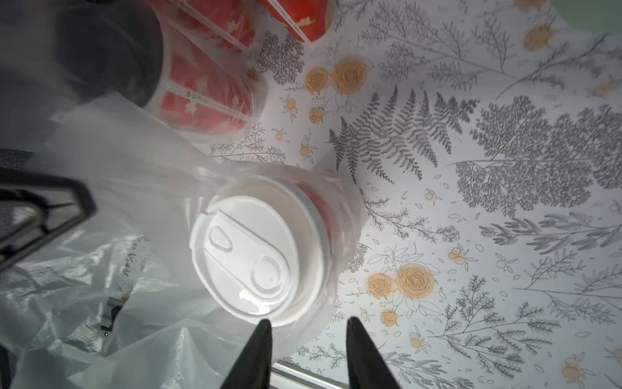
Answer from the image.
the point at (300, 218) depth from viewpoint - 12.9 centimetres.
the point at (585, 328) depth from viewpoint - 23.1 centimetres.
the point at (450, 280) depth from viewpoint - 26.7 centimetres.
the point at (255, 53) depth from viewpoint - 32.4 centimetres.
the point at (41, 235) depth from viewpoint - 9.1 centimetres.
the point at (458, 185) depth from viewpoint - 25.6 centimetres.
